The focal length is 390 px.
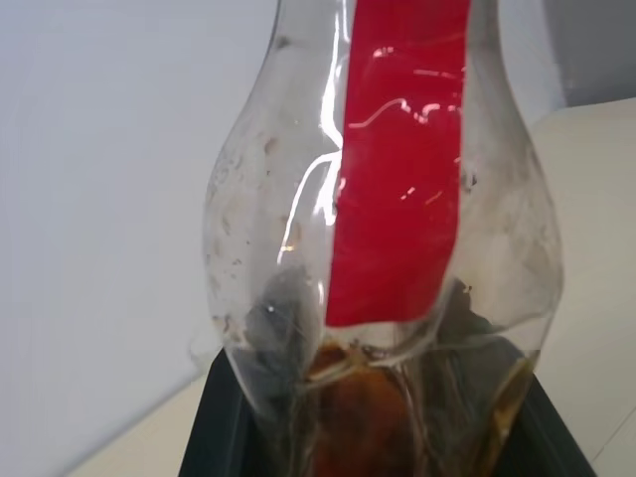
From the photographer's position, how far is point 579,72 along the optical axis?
82.2 centimetres

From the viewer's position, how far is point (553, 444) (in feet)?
0.204

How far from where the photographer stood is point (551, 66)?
0.837m

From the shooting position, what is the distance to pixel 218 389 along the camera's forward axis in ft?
0.217

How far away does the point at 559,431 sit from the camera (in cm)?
6.3

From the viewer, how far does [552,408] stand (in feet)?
0.216
